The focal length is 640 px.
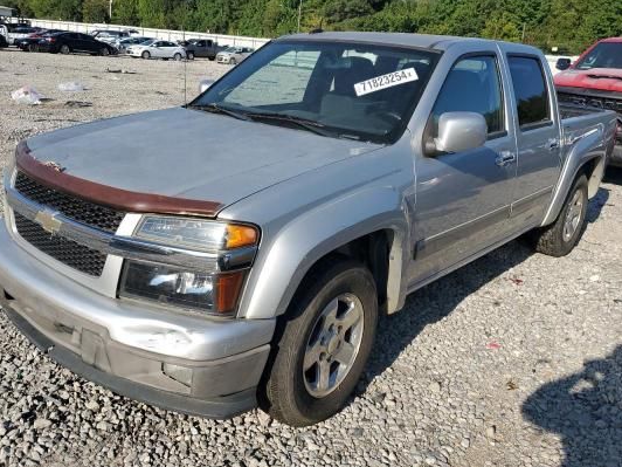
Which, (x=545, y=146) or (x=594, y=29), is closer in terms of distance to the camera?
(x=545, y=146)

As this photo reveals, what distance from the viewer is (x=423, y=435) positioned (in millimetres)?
3125

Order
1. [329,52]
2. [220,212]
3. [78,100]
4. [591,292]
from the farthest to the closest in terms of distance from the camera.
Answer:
[78,100], [591,292], [329,52], [220,212]

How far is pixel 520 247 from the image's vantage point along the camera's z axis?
19.9ft

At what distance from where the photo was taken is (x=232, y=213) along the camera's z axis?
8.03 ft

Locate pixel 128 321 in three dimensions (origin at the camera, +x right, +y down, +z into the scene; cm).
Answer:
(-69, 33, 242)

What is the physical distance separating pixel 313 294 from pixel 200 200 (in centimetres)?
65

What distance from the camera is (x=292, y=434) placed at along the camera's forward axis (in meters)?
3.04

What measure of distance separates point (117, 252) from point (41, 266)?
0.57 meters

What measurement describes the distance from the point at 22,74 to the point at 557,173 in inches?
786

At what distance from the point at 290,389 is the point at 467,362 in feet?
4.88

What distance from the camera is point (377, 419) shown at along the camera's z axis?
3215 mm

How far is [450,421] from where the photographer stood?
325 cm

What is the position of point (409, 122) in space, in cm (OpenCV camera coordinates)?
(53, -59, 344)

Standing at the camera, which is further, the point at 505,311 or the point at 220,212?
the point at 505,311

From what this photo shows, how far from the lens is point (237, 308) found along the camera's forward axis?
2488 mm

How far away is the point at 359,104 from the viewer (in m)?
3.67

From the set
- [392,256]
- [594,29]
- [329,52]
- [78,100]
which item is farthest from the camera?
[594,29]

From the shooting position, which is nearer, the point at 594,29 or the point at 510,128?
the point at 510,128

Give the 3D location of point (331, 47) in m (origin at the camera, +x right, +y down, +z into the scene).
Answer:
(0.13, -1.21, 4.16)

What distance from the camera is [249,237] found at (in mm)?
2459

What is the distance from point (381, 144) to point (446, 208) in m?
0.59

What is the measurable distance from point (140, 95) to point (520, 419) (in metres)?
15.4
